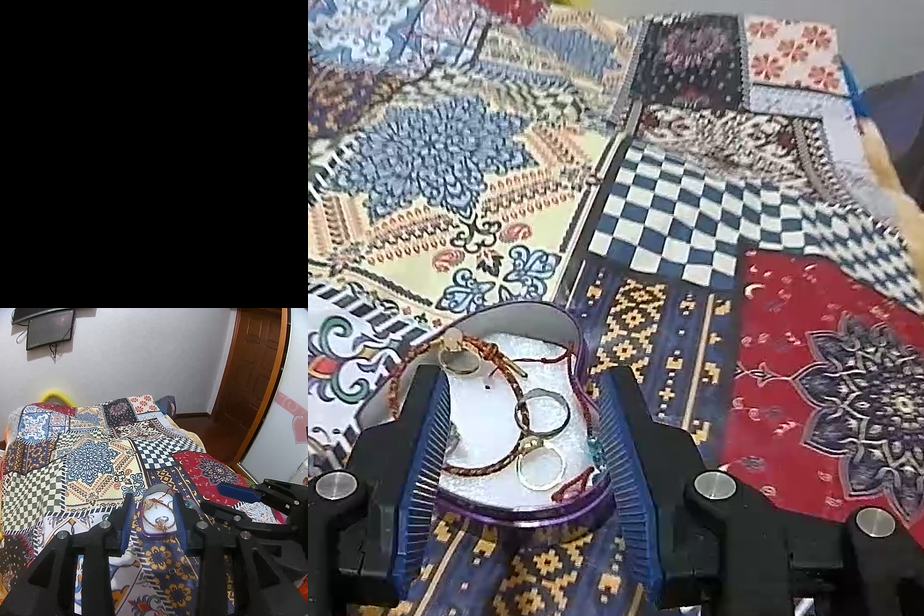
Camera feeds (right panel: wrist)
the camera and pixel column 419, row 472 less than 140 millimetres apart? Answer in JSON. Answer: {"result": true}
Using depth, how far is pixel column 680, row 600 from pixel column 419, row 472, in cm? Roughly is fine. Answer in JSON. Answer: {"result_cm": 5}
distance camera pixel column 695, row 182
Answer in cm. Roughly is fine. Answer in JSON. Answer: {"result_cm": 35}
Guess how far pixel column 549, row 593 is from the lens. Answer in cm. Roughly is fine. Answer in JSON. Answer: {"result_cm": 18}
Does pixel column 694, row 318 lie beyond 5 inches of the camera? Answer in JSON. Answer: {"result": true}
